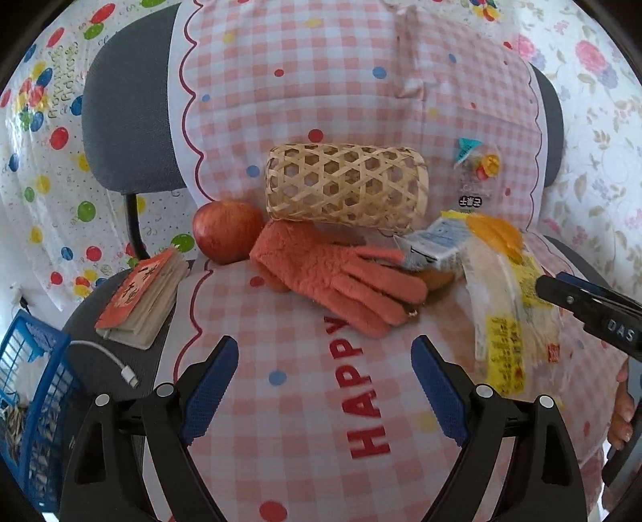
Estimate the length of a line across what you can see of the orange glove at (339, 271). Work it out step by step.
Physical size ≈ 12.7 cm
Opposite edges: (261, 233), (402, 302)
Size in the image = √((402 - 261)² + (302 - 233)²) = 157 px
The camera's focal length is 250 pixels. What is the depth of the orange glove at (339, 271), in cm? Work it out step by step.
Depth = focal length × physical size / size in the image = 250 × 12.7 / 157 = 20.2 cm
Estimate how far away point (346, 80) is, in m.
0.19
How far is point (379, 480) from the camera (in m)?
0.10
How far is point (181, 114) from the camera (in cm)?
18.9
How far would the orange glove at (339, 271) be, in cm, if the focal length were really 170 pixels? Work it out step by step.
Depth = focal length × physical size / size in the image = 170 × 12.7 / 157 = 13.8 cm
